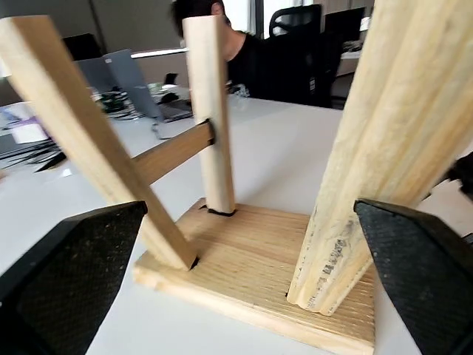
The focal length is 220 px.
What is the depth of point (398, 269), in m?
0.070
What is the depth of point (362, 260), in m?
0.123
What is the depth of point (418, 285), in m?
0.062
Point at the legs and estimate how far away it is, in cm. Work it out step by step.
Position in the image: (208, 110)
Edge pixels: (203, 16), (215, 211)
Span in the image = √((215 − 203)² + (211 − 16)²) = 195 px
Physical span ≈ 19.5 cm
Distance from the camera = focal length × physical span / span in the image = 220 × 19.5 / 195 = 22.0 cm
